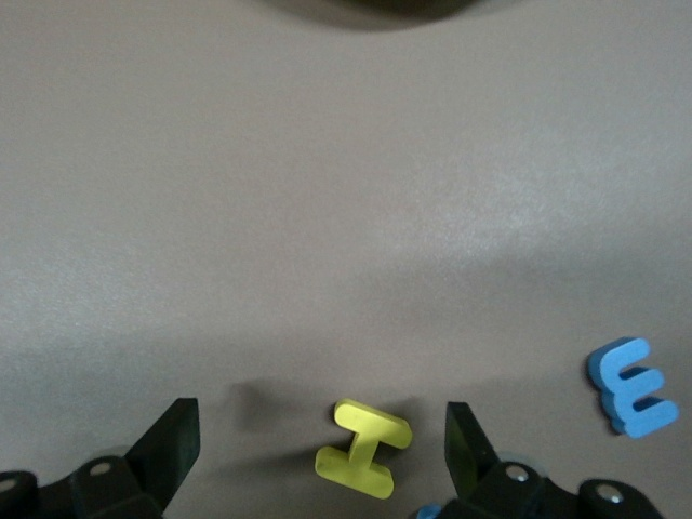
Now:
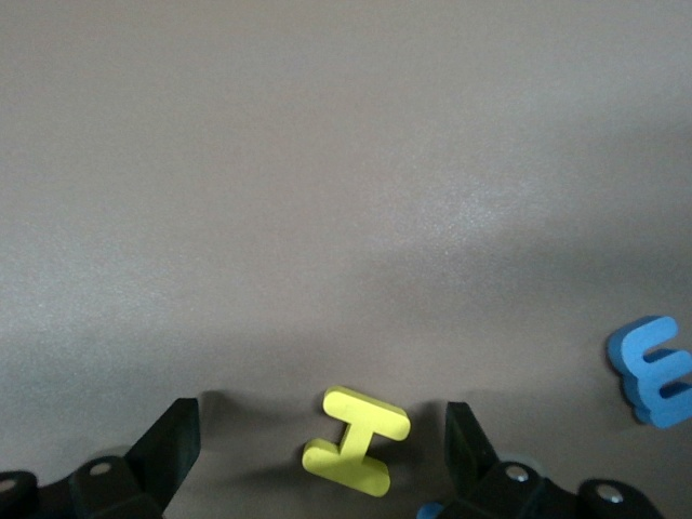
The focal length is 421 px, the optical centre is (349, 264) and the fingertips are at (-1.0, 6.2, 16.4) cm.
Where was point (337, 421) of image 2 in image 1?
[346, 431]
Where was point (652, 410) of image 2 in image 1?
[626, 422]
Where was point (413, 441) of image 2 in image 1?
[412, 446]
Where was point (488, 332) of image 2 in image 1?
[482, 351]
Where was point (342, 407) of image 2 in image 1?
[351, 418]
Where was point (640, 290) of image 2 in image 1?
[618, 314]
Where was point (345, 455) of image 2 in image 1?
[353, 462]
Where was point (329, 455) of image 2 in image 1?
[339, 462]
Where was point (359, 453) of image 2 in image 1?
[366, 460]
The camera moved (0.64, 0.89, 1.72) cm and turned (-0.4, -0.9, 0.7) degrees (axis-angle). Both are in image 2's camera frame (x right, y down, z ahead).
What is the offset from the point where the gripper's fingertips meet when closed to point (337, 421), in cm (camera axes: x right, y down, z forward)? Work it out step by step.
Same point in image 1: (346, 431)
Lens distortion: small
With the camera's turn undone = (346, 431) rotated by (0.4, 0.9, -0.7) degrees = (355, 428)
Shift in x = 355 − 337 = 18 px
Pixels from centre = 355 − 349 = 6 px
Depth = (focal length × move right − pixels from centre × move ahead) ÷ shift = (421 × 0.64 − 6 × 1.72) ÷ 18 = (269.44 − 10.32) ÷ 18 = 259.12 ÷ 18 = 14.4 cm
Right of the camera = (x − centre x) × depth ÷ focal length = (337 − 349) × 14.4 ÷ 421 = -0.4 cm
Down from the camera = (y − centre y) × depth ÷ focal length = (421 − 264) × 14.4 ÷ 421 = 5.4 cm
From the fingertips = (right, down, depth) − fingertips = (-0.4, 5.4, 14.4) − (-1.0, 6.2, 16.4) = (0.6, -0.8, -2.0) cm
Between the fingers? yes
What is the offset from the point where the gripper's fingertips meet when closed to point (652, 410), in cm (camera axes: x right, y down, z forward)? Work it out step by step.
Same point in image 1: (626, 422)
Lens distortion: small
With the camera's turn undone = (626, 422) rotated by (0.4, 0.9, -0.7) degrees = (637, 417)
Shift in x = 637 − 652 = -15 px
Pixels from centre = 637 − 349 = 288 px
Depth = (focal length × move right − pixels from centre × move ahead) ÷ shift = (421 × 0.64 − 288 × 1.72) ÷ (-15) = (269.44 − 495.36) ÷ (-15) = -225.92 ÷ (-15) = 15.1 cm
Right of the camera = (x − centre x) × depth ÷ focal length = (652 − 349) × 15.1 ÷ 421 = 10.9 cm
Down from the camera = (y − centre y) × depth ÷ focal length = (410 − 264) × 15.1 ÷ 421 = 5.2 cm
From the fingertips = (right, down, depth) − fingertips = (10.9, 5.2, 15.1) − (-1.0, 6.2, 16.4) = (11.9, -1.0, -1.3) cm
Between the fingers? no
